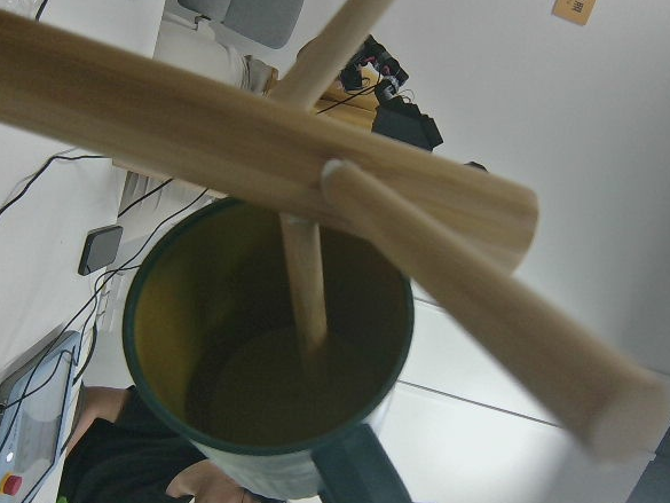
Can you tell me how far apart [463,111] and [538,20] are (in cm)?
45.9

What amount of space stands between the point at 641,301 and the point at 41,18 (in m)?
2.632

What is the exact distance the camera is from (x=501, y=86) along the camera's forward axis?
2205 millimetres

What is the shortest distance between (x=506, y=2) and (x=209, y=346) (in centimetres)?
230.4

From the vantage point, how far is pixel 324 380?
0.183 m

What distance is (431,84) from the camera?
7.232 feet

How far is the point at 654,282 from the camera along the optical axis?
245.3 cm

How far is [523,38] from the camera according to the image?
2152 millimetres

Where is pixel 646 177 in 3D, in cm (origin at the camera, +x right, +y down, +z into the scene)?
(137.2, -32.8, 231.4)

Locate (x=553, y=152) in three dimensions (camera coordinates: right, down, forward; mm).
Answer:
(945, -426, 2283)

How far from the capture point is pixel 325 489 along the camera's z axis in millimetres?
131

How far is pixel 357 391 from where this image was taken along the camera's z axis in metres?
0.182

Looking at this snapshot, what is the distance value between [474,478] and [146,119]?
2.976 metres

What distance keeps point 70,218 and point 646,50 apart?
2292mm

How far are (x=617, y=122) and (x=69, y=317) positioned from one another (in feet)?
7.276

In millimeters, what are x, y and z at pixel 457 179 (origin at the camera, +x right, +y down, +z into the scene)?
(28, -16, 120)

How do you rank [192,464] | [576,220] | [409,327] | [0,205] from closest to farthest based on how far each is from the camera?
[409,327] → [0,205] → [192,464] → [576,220]

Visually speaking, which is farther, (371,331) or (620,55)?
(620,55)

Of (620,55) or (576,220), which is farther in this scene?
(576,220)

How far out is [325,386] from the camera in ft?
0.608

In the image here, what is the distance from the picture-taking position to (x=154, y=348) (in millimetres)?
154

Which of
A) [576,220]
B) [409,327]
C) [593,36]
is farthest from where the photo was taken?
[576,220]

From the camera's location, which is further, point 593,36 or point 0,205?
point 593,36
